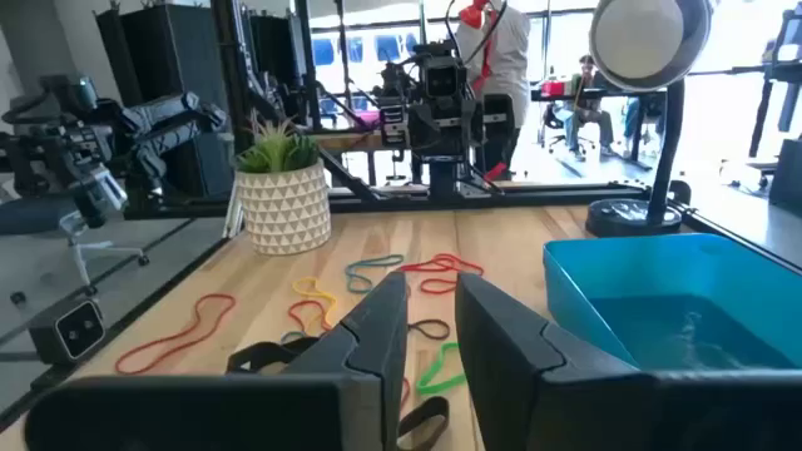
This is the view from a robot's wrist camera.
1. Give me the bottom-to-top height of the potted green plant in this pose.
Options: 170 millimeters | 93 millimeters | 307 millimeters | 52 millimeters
170 millimeters
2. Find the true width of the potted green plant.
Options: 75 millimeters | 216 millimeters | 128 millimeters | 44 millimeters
128 millimeters
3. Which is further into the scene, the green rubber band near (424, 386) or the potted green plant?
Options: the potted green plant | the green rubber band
the potted green plant
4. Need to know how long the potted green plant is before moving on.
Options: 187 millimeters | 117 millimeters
187 millimeters
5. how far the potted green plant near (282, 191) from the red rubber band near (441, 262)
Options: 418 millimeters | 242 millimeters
242 millimeters
